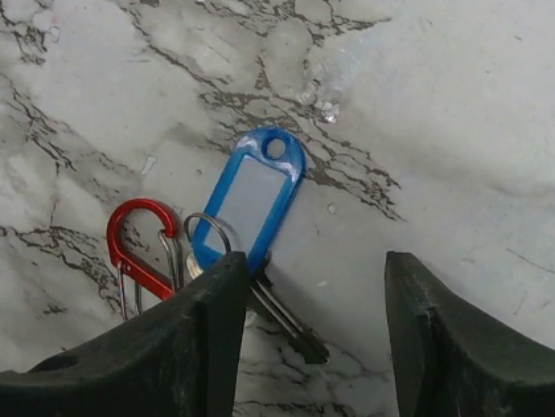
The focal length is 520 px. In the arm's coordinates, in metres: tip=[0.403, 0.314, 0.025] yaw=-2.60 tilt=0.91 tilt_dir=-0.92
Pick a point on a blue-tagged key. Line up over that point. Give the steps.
Blue-tagged key: pixel (255, 192)
Where the gripper would land: (319, 258)
Error right in the image ≈ -0.020 m
Error up in the image ≈ 0.020 m
Image right, in the arm's axes = (cos(yaw), sin(yaw)) = (cos(-2.60), sin(-2.60)) = (-0.857, -0.516)
Image up, in the arm's axes = (-sin(yaw), cos(yaw)) = (0.516, -0.857)
Move = error right × image right + error up × image up = -0.020 × (-0.857, -0.516) + 0.020 × (0.516, -0.857) = (0.027, -0.007) m
Target = tip + move = (0.403, 0.314) + (0.027, -0.007) = (0.430, 0.307) m
Distance to move = √(0.027² + (-0.007)²) = 0.028 m
Lined up to begin with (within 0.02 m)? 0.028 ≥ 0.02, so no
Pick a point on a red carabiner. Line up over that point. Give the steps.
Red carabiner: pixel (139, 254)
Where the gripper would land: (319, 258)
Error right in the image ≈ -0.058 m
Error up in the image ≈ 0.001 m
Image right, in the arm's axes = (cos(yaw), sin(yaw)) = (cos(-2.60), sin(-2.60)) = (-0.857, -0.516)
Image up, in the arm's axes = (-sin(yaw), cos(yaw)) = (0.516, -0.857)
Move = error right × image right + error up × image up = -0.058 × (-0.857, -0.516) + 0.001 × (0.516, -0.857) = (0.050, 0.029) m
Target = tip + move = (0.403, 0.314) + (0.050, 0.029) = (0.453, 0.343) m
Distance to move = √(0.050² + 0.029²) = 0.058 m
Lined up to begin with (within 0.02 m)? 0.058 ≥ 0.02, so no
